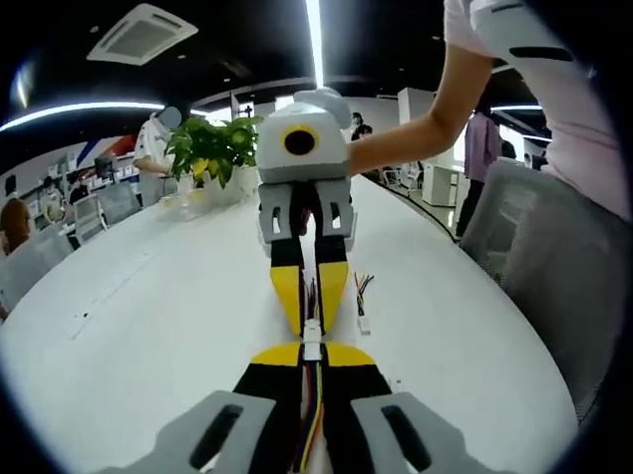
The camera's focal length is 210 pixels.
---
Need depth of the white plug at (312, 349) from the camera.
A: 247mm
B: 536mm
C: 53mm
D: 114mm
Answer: D: 114mm
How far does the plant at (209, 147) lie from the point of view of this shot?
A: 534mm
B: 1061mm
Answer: A: 534mm
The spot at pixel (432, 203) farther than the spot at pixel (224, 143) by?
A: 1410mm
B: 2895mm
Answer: B: 2895mm
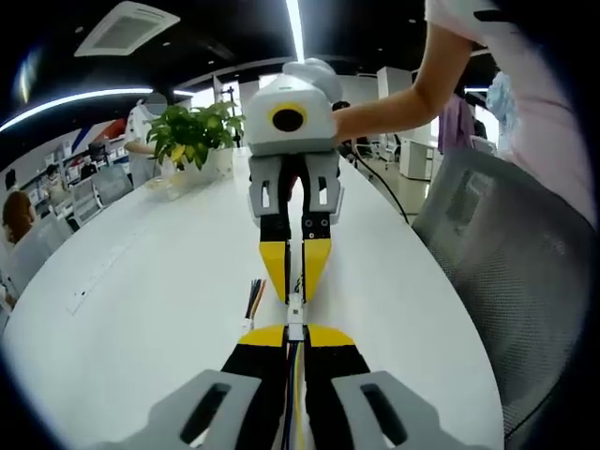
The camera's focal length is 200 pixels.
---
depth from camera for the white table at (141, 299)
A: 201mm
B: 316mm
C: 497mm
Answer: A: 201mm
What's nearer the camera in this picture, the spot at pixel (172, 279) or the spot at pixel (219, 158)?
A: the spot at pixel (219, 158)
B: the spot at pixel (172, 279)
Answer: B: the spot at pixel (172, 279)
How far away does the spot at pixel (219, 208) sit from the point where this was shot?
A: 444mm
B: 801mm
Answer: A: 444mm
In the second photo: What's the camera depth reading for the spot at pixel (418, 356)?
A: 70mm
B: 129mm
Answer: B: 129mm
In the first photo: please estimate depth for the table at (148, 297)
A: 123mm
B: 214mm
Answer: B: 214mm
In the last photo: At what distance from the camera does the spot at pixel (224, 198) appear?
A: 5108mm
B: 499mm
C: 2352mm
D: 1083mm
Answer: B: 499mm
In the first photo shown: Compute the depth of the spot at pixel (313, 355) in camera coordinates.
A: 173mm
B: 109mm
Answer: B: 109mm
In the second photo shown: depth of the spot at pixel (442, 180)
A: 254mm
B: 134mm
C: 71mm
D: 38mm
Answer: A: 254mm
